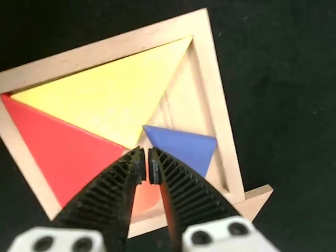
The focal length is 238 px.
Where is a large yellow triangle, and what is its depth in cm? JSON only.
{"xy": [105, 94], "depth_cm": 13.1}
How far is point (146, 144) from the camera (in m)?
0.15
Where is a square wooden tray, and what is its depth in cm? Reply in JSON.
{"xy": [105, 52], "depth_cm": 12.5}
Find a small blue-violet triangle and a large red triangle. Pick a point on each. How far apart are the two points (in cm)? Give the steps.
Small blue-violet triangle: pixel (186, 150), depth ~ 14.4 cm
Large red triangle: pixel (58, 152), depth ~ 13.8 cm
Difference across the image ~ 7.4 cm
Depth difference = 14.4 - 13.8 = 0.6 cm
Straight-line distance = sqrt(difference across the image**2 + depth difference**2) = sqrt(7.4**2 + 0.6**2) = 7.4 cm
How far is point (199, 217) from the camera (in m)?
0.09
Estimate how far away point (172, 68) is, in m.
0.13
